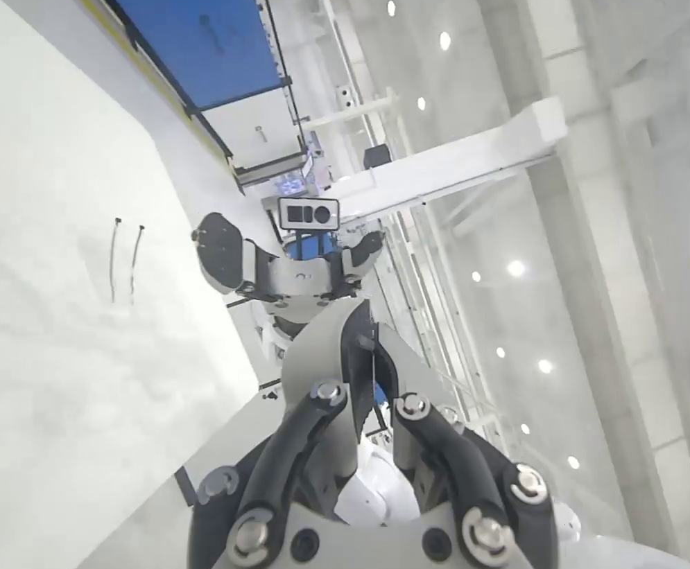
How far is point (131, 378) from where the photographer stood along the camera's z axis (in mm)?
382

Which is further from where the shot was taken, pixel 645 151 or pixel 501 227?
pixel 501 227

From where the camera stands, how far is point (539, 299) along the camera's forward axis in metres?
3.226

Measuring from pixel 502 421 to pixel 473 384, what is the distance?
0.686 m

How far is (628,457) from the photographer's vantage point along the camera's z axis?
2605 mm

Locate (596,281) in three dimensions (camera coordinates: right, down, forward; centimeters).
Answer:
(208.3, -3.2, 252.2)

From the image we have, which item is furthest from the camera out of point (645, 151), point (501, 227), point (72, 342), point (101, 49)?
point (501, 227)

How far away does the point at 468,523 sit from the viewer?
58 millimetres

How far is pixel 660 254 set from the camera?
6.995 ft

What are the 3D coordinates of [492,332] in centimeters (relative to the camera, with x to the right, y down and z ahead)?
(201.4, 64.8, 420.3)

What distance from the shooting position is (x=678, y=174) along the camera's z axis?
1.917m

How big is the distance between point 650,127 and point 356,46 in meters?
3.904

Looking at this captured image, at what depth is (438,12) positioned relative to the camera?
3370mm

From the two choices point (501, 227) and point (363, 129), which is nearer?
point (501, 227)

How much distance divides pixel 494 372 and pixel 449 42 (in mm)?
3993

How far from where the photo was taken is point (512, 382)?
4066mm

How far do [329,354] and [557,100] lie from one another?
2.920m
